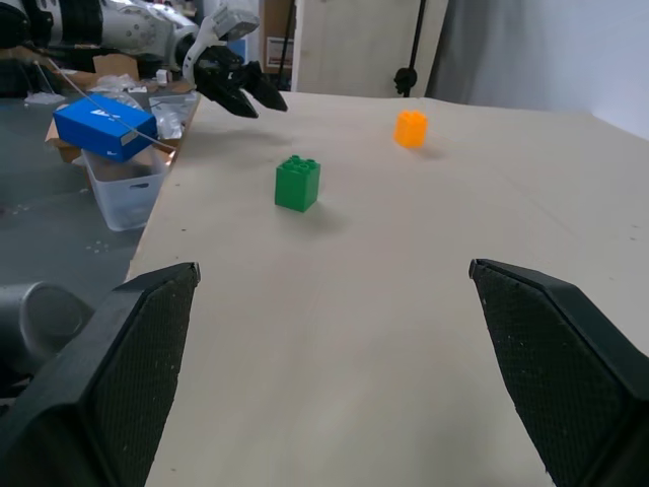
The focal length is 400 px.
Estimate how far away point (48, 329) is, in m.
0.371
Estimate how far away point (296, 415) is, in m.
0.199
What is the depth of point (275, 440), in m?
0.187
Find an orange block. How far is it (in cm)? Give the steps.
Location: (411, 122)
Opposite edges: (407, 147), (414, 110)
Apparent size = √((414 - 407)² + (147 - 110)²) = 38 px
True size ≈ 5.0 cm
Distance = focal length · true size / apparent size = 400 · 5.0 / 38 = 52.6 cm
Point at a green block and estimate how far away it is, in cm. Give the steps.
Location: (298, 175)
Opposite edges: (294, 209), (299, 157)
Apparent size = √((299 - 294)² + (209 - 157)²) = 52 px
True size ≈ 4.8 cm
Distance = focal length · true size / apparent size = 400 · 4.8 / 52 = 36.9 cm
